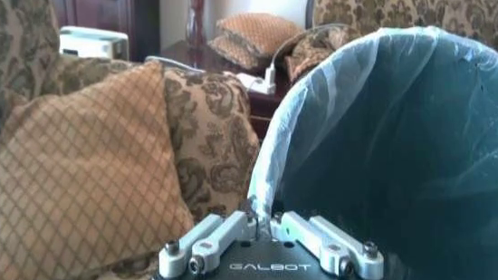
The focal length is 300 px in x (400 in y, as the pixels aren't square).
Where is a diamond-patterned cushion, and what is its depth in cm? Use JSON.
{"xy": [83, 197], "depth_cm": 62.4}
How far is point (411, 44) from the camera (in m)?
0.227
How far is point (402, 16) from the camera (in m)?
1.732
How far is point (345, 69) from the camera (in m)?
0.219
